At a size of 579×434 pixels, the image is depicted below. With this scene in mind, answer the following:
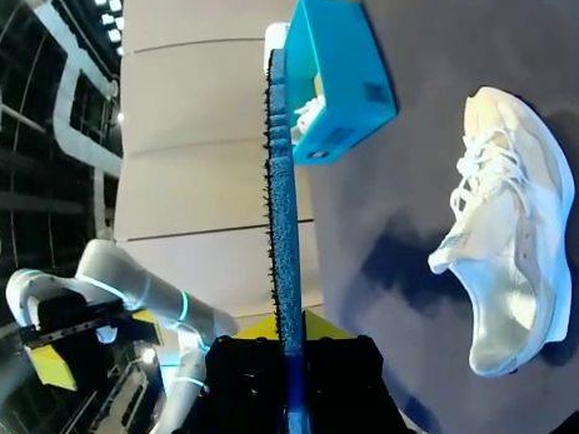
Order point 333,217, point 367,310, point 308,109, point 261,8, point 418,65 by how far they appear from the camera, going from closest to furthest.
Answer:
point 418,65 < point 308,109 < point 367,310 < point 333,217 < point 261,8

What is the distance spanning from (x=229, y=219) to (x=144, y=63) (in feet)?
4.540

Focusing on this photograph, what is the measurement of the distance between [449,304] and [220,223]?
1493 millimetres

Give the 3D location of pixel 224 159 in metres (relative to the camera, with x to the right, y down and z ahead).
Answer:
(-0.464, -0.409, 1.806)

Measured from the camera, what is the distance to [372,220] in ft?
1.861

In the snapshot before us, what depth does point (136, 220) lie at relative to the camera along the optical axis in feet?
5.094

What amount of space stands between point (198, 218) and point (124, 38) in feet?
5.116

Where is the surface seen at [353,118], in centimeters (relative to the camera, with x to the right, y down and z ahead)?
(11.3, -17.6, 43.7)

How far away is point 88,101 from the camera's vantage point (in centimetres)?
412.1

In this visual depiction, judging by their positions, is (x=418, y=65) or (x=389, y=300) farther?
(x=389, y=300)

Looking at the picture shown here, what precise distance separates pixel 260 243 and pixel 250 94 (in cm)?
108.8

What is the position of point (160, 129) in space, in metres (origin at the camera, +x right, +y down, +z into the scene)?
(-0.957, -0.646, 1.711)

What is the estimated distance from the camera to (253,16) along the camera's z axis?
1.571m

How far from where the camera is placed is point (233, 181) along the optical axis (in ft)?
5.787

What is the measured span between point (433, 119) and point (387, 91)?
119 mm

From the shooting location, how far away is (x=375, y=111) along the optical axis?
0.419 m

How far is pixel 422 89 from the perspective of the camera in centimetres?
34.4

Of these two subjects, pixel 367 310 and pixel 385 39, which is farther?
pixel 367 310

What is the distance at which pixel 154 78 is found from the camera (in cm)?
157.9

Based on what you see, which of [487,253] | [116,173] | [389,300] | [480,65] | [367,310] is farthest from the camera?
[116,173]

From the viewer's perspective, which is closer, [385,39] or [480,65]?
[480,65]

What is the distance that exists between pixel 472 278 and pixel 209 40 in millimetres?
2104

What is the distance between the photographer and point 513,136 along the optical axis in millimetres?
162
